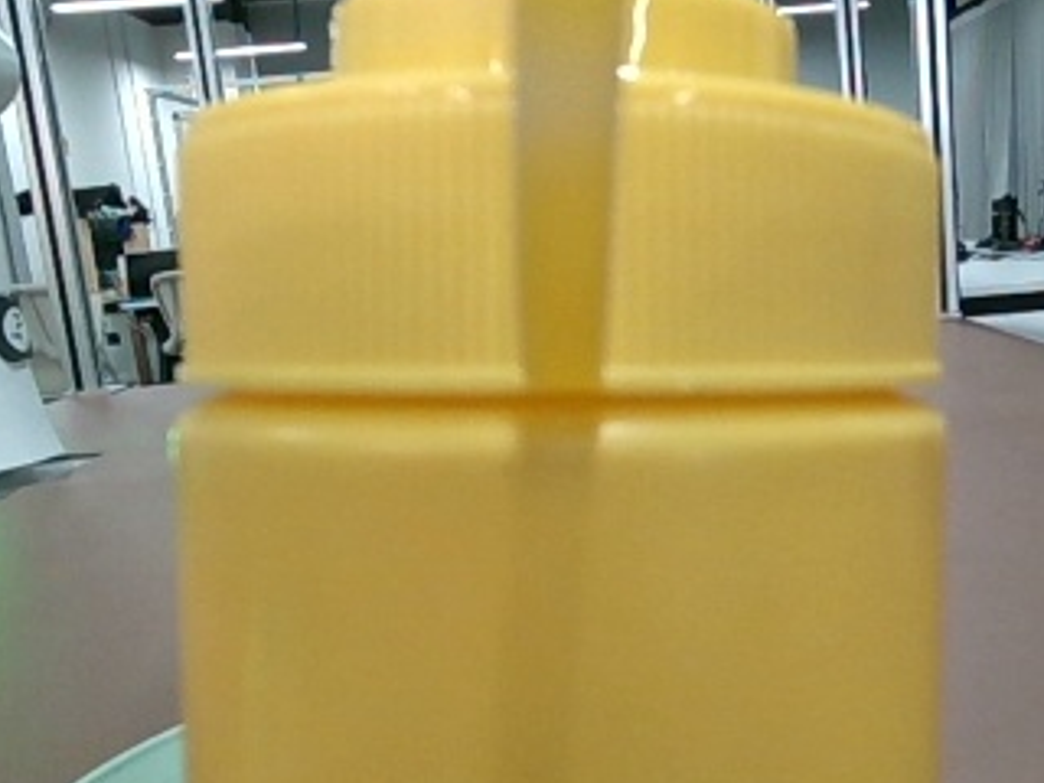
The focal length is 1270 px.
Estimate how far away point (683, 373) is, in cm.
7.7
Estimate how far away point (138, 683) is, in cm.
50.4
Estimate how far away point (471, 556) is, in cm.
7.5
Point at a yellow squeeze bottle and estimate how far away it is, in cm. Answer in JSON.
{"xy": [559, 468], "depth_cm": 7.5}
